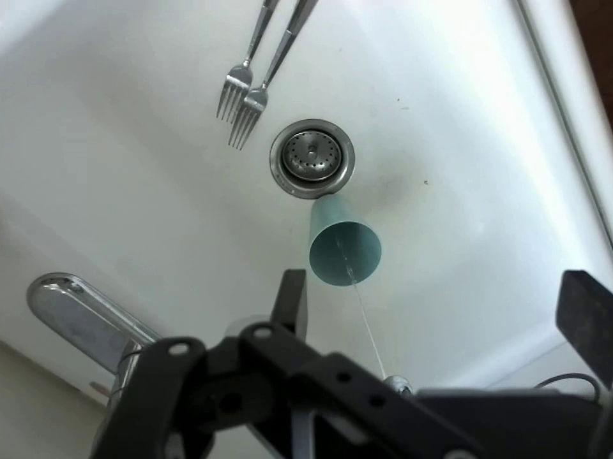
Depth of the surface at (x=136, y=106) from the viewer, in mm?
568 millimeters

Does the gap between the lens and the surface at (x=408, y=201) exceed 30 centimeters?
yes

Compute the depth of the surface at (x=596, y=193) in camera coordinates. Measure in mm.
464 millimeters

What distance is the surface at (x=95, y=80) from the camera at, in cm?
54.0 centimeters

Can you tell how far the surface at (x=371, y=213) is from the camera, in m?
0.682 meters

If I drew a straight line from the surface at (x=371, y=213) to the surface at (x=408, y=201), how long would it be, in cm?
5.7 centimeters

